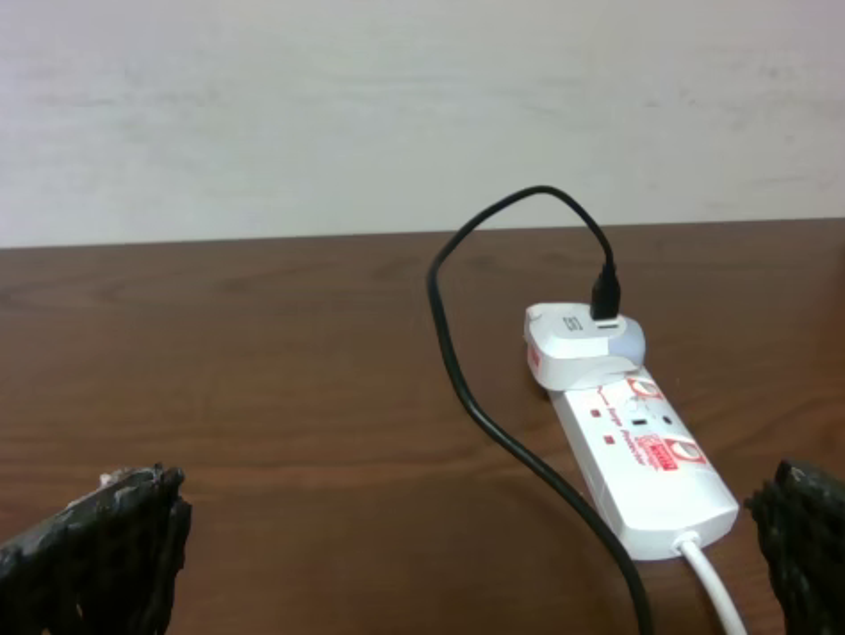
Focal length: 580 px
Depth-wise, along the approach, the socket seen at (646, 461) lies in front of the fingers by 7 inches.
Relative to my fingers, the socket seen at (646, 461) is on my right.
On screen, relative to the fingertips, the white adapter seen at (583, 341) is higher.
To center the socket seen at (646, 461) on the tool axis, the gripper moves 4 inches to the right and 5 inches down.
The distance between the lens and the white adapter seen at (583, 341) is 14 inches.
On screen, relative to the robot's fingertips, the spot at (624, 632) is lower.
